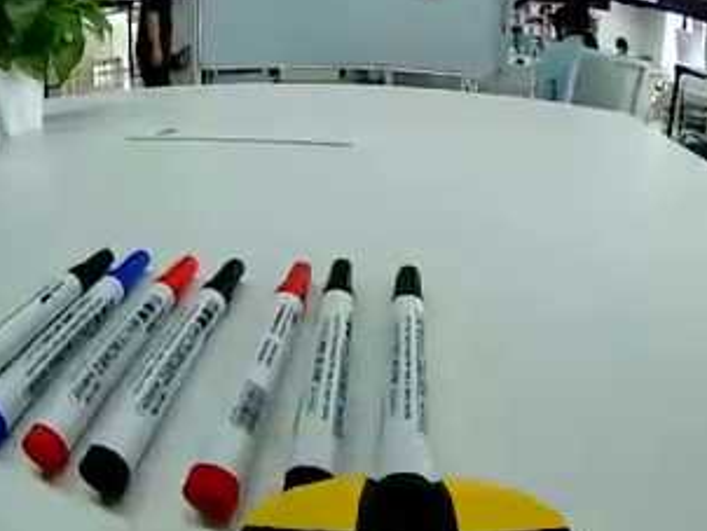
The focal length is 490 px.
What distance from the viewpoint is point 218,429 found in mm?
132

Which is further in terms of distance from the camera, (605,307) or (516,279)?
(516,279)

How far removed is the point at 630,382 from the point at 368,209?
204 mm

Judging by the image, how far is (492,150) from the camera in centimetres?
49.2

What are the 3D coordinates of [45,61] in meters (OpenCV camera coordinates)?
(-0.516, -0.331, 0.650)

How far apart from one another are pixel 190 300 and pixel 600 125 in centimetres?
72.7

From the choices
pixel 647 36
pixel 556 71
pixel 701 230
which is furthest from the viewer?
pixel 647 36

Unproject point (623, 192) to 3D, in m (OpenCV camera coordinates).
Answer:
(0.232, -0.062, 0.377)

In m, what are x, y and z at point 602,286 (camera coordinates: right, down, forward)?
(0.127, 0.011, 0.229)

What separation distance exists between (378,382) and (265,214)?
0.179 metres

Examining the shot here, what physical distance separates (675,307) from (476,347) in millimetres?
115

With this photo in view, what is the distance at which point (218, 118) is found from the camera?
66.8 cm

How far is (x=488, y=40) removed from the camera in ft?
3.824

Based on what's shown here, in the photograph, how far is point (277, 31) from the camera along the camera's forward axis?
1303 millimetres

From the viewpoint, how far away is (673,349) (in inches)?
7.05

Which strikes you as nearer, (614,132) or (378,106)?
(614,132)

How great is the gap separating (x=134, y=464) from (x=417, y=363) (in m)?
0.098

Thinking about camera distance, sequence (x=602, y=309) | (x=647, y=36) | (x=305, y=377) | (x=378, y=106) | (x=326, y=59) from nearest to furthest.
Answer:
(x=305, y=377) → (x=602, y=309) → (x=378, y=106) → (x=326, y=59) → (x=647, y=36)

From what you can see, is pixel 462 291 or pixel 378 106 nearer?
pixel 462 291

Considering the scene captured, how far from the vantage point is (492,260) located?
25.7cm

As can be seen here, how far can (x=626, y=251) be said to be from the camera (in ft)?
0.879

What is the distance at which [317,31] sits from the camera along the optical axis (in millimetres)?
1278

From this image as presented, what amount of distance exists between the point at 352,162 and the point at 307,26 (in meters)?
1.033
